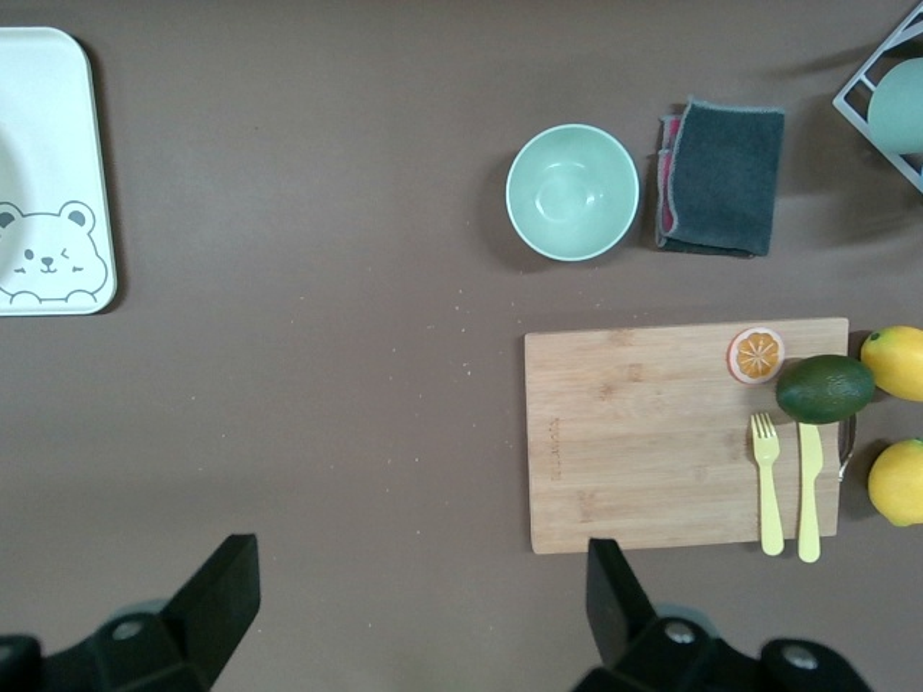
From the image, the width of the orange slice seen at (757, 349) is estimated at 57 mm.
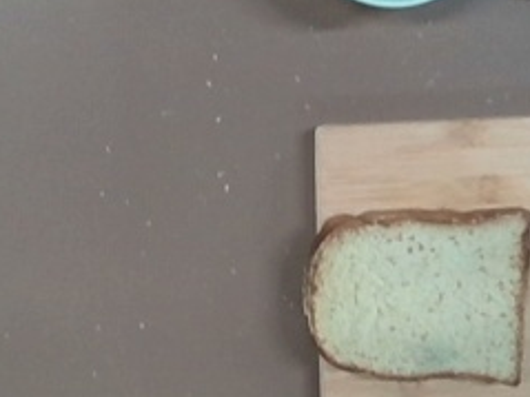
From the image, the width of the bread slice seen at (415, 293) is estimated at 139 mm.
